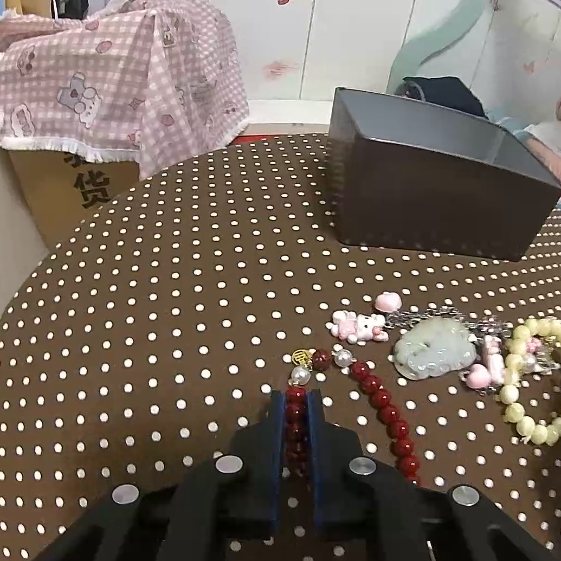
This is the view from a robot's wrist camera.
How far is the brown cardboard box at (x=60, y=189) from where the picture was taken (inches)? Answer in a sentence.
From the lens, the brown cardboard box at (x=60, y=189) is about 25.0 in away.
